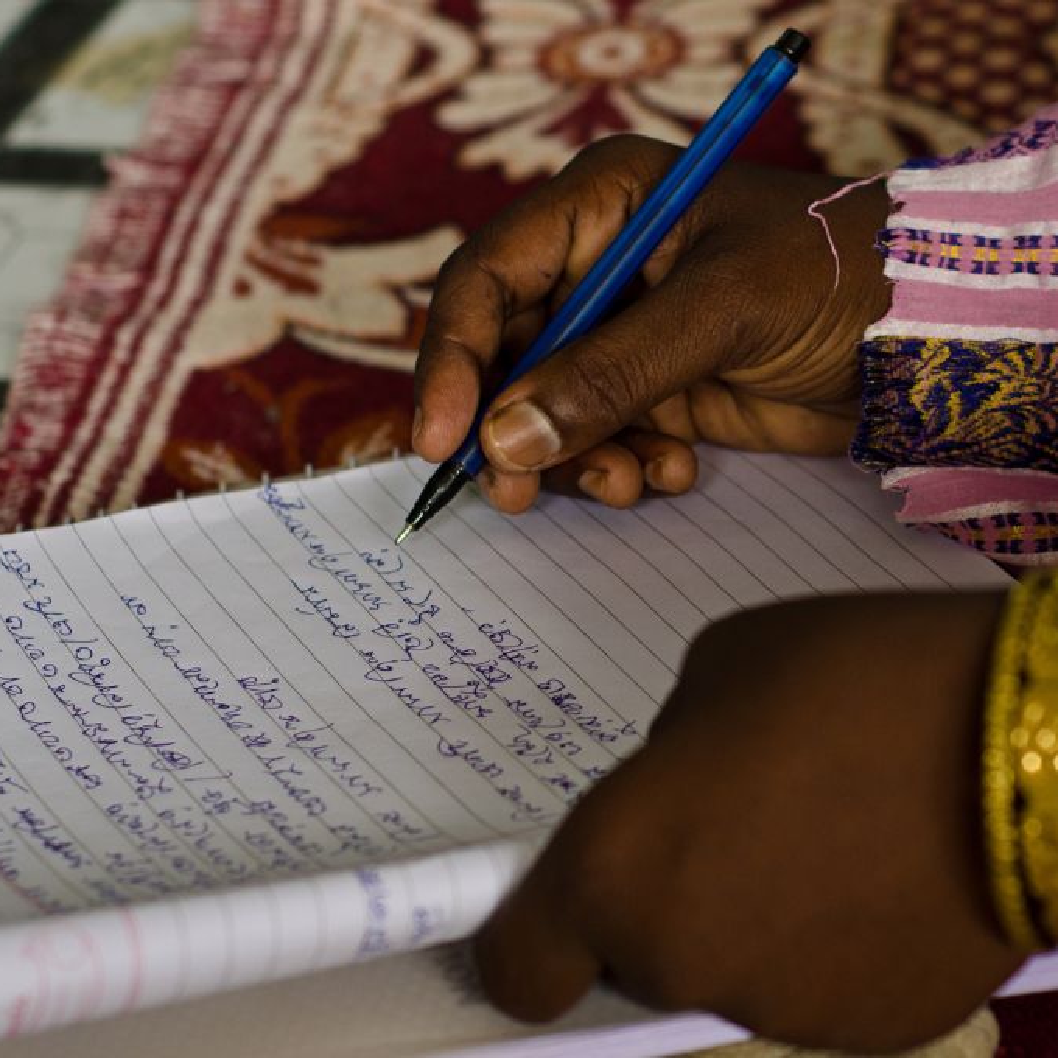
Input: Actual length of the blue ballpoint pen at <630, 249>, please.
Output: 13.9 centimetres.
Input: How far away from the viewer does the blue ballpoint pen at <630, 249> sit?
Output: 52.4 centimetres.
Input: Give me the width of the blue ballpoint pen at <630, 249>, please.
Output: 0.7 centimetres.
